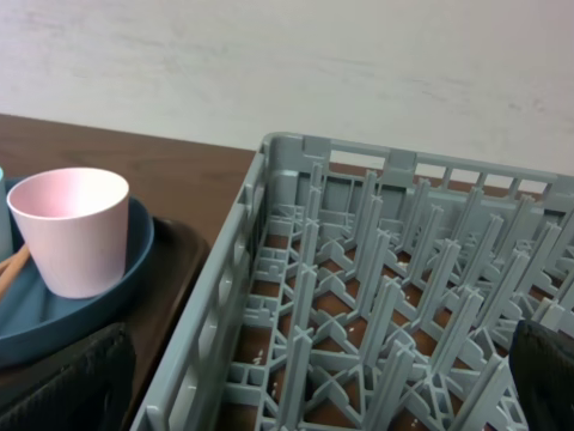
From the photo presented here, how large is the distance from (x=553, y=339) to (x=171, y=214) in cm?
40.5

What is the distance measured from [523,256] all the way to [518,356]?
22.5cm

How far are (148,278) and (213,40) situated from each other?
1.155ft

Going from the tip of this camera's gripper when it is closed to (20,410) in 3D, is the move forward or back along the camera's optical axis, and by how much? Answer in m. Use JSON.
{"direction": "back", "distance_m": 0.031}

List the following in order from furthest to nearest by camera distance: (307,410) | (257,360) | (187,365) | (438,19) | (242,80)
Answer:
(242,80) > (438,19) > (257,360) > (307,410) > (187,365)

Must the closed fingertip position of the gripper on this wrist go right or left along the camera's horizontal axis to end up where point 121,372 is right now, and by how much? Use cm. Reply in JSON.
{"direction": "left", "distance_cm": 4.5}

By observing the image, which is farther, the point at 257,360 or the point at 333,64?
the point at 333,64

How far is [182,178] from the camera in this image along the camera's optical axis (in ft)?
1.68

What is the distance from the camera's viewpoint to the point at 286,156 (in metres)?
0.40

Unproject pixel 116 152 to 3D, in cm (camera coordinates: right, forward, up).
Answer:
(-23.7, 55.7, 8.8)

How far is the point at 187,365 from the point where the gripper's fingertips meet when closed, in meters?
0.08

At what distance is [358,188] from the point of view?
0.42 meters

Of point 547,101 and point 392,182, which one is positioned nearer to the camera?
point 392,182

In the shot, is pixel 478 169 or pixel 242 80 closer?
pixel 478 169

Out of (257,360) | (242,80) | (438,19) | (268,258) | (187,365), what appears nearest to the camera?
(187,365)

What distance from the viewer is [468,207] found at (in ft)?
1.25

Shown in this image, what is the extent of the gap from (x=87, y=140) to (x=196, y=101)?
16.6 cm

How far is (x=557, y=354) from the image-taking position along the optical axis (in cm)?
7.4

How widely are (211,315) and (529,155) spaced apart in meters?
0.56

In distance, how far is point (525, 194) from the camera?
0.38 metres

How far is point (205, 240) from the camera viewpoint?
396 millimetres

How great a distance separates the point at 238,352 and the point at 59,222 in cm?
14.9

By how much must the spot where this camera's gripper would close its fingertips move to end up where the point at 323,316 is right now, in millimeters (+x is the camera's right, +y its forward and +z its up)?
(24, 218, -47)

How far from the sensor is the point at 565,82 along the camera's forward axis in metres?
0.50

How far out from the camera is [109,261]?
30.4cm

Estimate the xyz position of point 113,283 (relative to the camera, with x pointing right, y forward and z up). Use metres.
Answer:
(-0.138, 0.319, -0.054)

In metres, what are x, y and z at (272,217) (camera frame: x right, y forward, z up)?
(-0.015, 0.408, -0.002)
